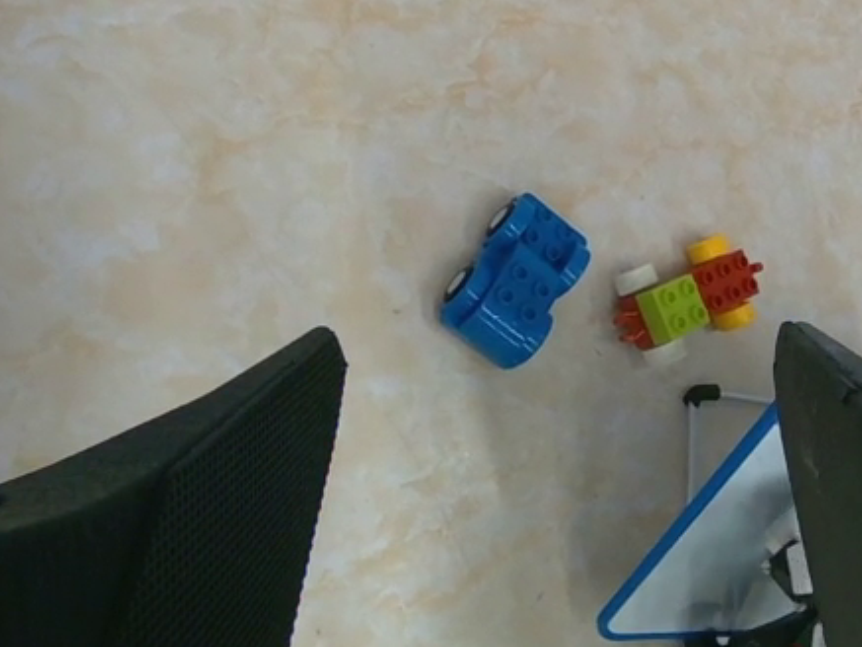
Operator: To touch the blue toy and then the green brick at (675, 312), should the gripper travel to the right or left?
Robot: Right
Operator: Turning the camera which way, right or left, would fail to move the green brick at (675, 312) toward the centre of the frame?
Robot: Left
